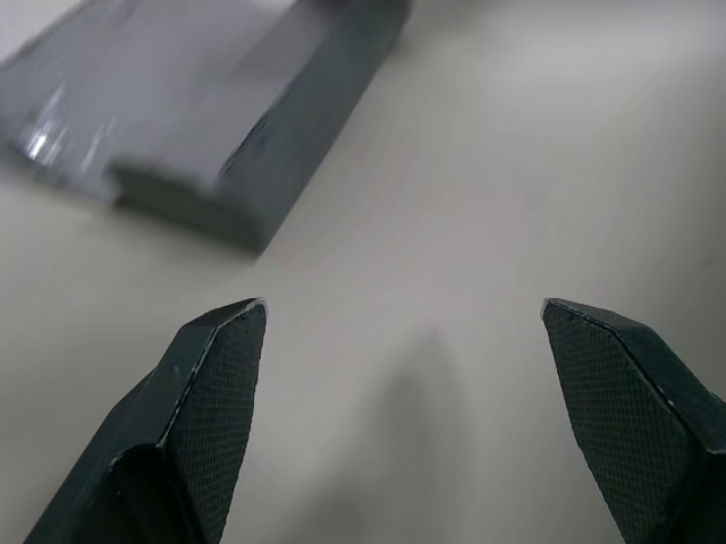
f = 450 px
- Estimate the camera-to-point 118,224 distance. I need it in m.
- 0.164m
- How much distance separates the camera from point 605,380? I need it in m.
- 0.075m
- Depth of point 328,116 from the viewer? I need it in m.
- 0.179m
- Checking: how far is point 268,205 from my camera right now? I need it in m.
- 0.155m
